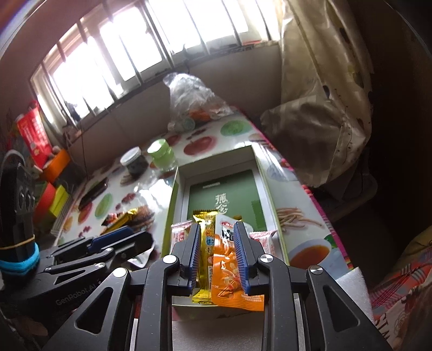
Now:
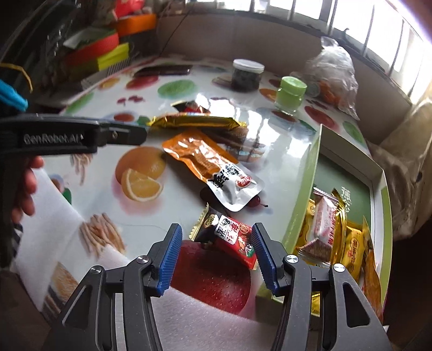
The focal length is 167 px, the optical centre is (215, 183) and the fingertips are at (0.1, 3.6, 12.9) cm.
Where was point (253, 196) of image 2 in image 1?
[150, 253]
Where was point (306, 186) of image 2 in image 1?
[168, 231]
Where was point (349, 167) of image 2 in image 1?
[223, 171]
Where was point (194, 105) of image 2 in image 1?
[110, 217]
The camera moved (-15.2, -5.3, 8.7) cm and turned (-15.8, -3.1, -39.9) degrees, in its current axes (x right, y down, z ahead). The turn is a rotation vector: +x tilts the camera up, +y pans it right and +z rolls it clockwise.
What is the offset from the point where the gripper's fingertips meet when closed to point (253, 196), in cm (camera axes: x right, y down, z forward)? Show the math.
In image 1: (150, 253)
Lens distortion: too large to triangulate
Depth by eye: about 16.4 cm
Right of the camera = (x - centre x) * depth / focal length = (253 - 215) * 16.4 / 167 = 3.7 cm
Down from the camera = (y - centre y) * depth / focal length = (196 - 183) * 16.4 / 167 = 1.3 cm
Offset = (right, down, depth) - fingertips = (3.7, 1.3, 16.4) - (0.1, 3.6, 12.9) = (3.6, -2.3, 3.5) cm
Between the fingers? no
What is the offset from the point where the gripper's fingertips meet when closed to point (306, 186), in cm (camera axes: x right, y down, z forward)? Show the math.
In image 1: (168, 231)
Lens distortion: too large to triangulate
Depth by eye: about 15.7 cm
Right of the camera: about 9.6 cm
Down from the camera: about 0.3 cm
Offset = (right, down, depth) - fingertips = (9.6, 0.3, 15.7) - (0.1, 3.6, 12.9) = (9.5, -3.3, 2.8) cm
Between the fingers? no
